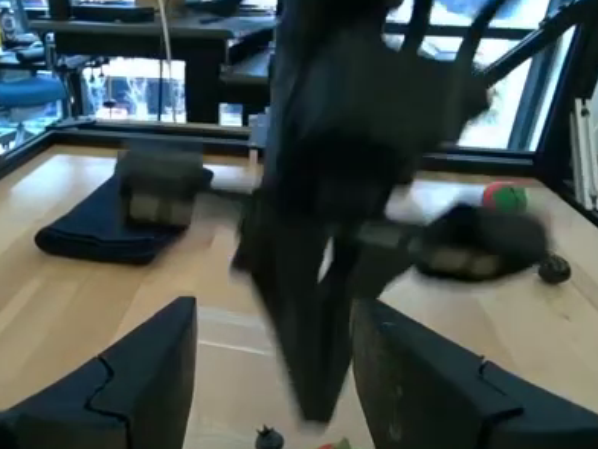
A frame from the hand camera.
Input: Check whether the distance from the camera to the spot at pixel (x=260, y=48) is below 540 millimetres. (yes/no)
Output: No
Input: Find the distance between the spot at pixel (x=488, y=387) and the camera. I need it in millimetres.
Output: 68 millimetres
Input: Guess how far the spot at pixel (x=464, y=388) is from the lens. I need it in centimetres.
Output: 6.7 centimetres
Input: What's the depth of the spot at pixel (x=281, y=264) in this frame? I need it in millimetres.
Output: 208 millimetres
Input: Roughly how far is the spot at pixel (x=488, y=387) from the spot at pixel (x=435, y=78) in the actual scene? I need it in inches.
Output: 5.4 inches
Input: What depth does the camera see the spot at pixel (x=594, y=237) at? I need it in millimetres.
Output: 595 millimetres
